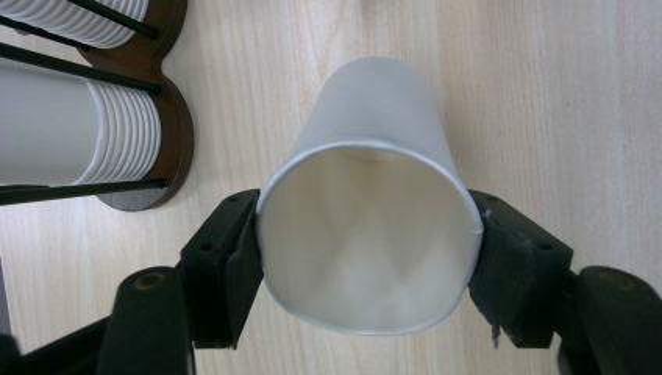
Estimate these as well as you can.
**depth of the spot at [358, 241]
[inches] Roughly is fine. Say it as you would aloud.**
four inches

**the depth at the spot at [175, 213], in inches? Roughly is fine. Say it as you would aloud.**
ten inches

**Determine whether the spot at [500, 289] is positioned at a distance of less than 5 inches from the camera.**
yes

**Find the depth of the spot at [419, 97]. [inches] Roughly is fine. Say it as you would aloud.**
four inches

